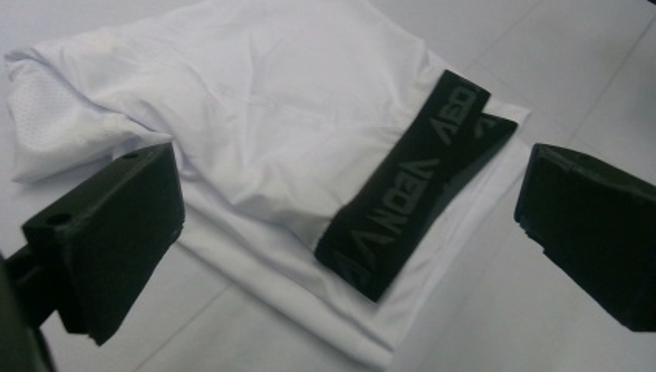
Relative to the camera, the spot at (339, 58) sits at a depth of 0.23 m.
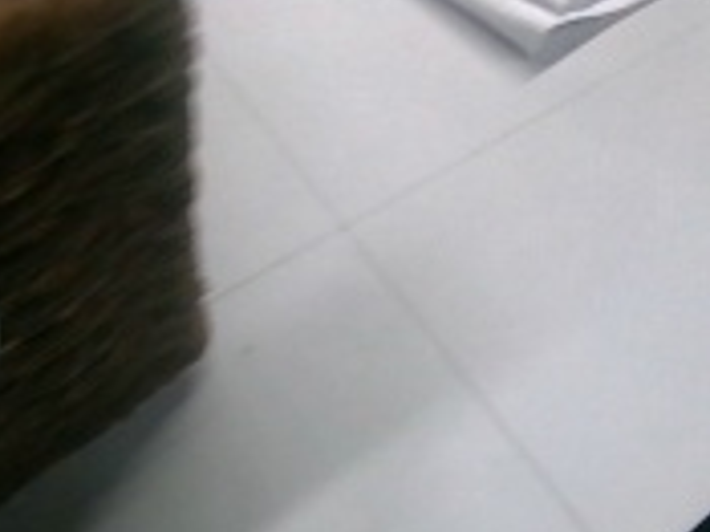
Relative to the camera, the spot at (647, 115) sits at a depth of 0.26 m.
